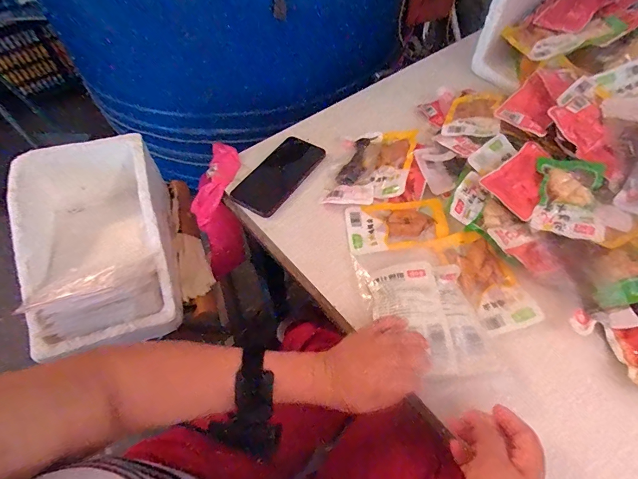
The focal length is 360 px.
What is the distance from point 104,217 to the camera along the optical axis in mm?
719

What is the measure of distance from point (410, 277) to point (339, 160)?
9.36 inches

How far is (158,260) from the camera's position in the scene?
568 millimetres

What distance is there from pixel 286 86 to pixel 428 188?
538mm

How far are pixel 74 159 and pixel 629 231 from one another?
0.827 m

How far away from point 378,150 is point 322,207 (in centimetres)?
14.3

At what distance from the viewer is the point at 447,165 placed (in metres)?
0.551

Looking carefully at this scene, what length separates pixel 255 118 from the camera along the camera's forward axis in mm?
910

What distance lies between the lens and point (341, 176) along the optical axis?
1.835 feet

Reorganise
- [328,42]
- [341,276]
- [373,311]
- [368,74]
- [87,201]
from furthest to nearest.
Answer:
[368,74] > [328,42] > [87,201] > [341,276] > [373,311]

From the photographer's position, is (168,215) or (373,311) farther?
(168,215)

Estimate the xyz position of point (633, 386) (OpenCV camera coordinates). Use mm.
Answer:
(331, 155, 380)

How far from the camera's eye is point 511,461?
29.3cm

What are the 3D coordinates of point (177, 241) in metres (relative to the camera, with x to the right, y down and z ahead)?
(-0.266, 0.004, 0.678)

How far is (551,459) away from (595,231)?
0.267 meters

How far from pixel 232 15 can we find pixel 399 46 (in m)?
0.503

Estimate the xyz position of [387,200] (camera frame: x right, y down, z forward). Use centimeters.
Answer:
(10.1, -5.7, 53.3)

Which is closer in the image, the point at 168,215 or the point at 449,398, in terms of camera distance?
the point at 449,398

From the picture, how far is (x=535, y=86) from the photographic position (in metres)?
0.567

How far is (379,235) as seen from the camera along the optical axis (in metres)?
0.502

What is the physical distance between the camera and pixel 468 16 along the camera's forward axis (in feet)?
3.549

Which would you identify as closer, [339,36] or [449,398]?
[449,398]

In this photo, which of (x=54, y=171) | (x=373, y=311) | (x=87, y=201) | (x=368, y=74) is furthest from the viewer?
(x=368, y=74)
